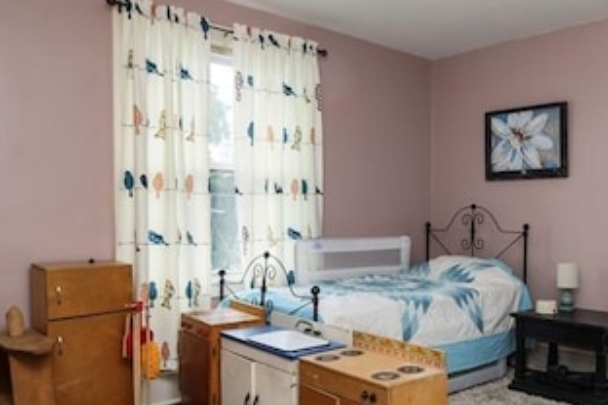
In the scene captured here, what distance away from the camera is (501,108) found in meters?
4.81

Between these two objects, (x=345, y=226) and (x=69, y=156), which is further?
(x=345, y=226)

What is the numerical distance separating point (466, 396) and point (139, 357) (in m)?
1.98

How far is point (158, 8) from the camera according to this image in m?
3.92

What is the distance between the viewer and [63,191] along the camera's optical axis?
366 cm

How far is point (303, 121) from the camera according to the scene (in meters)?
4.49

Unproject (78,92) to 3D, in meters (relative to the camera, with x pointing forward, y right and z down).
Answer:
(3.75, -1.22, -0.60)

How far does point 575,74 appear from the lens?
168 inches

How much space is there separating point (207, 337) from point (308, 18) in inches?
97.1

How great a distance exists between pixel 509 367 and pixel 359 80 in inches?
101

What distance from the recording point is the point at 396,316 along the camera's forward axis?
140 inches

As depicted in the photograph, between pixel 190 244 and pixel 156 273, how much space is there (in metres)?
0.26

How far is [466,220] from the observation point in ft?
16.7

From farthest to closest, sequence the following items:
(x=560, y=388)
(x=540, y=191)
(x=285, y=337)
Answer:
(x=540, y=191), (x=560, y=388), (x=285, y=337)

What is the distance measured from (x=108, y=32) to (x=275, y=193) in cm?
138

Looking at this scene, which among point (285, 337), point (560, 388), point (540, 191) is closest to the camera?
point (285, 337)

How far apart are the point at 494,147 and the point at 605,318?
1.75m

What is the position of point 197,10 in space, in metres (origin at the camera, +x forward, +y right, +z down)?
(4.15, -0.64, -1.21)

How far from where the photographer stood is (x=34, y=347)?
304cm

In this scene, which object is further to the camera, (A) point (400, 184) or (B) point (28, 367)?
(A) point (400, 184)

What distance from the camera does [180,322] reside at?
372 cm

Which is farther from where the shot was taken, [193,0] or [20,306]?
[193,0]

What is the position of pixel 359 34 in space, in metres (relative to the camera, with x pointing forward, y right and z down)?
(4.86, 0.46, -1.32)
